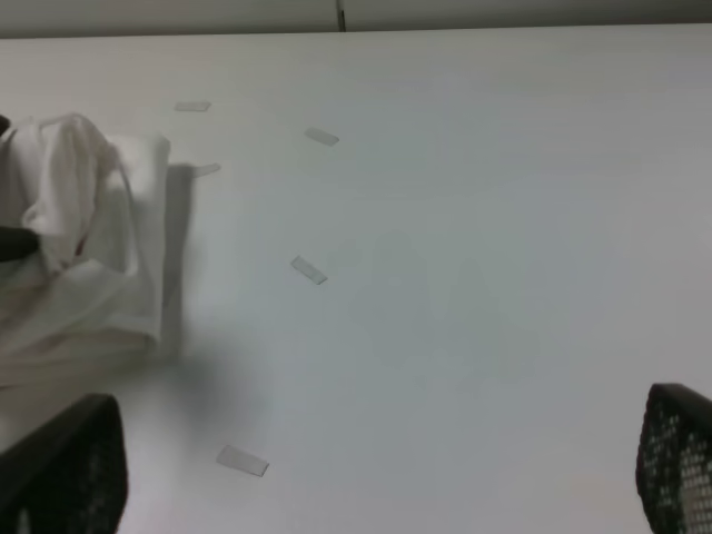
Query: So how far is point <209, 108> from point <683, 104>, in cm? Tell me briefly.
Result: Straight-line distance, point <209, 108> to point <683, 104>: 39.3 centimetres.
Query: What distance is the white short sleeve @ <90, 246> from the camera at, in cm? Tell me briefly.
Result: The distance between the lens and the white short sleeve @ <90, 246> is 38.3 centimetres.
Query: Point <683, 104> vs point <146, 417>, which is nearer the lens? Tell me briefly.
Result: Between point <683, 104> and point <146, 417>, the one more in the foreground is point <146, 417>.
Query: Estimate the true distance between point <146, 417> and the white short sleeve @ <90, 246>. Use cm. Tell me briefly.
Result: Point <146, 417> and the white short sleeve @ <90, 246> sit about 10.4 centimetres from each other.
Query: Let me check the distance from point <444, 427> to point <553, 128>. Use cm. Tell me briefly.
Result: The 3D distance between point <444, 427> and point <553, 128> comes to 27.8 centimetres.
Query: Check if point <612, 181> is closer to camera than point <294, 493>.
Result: No.
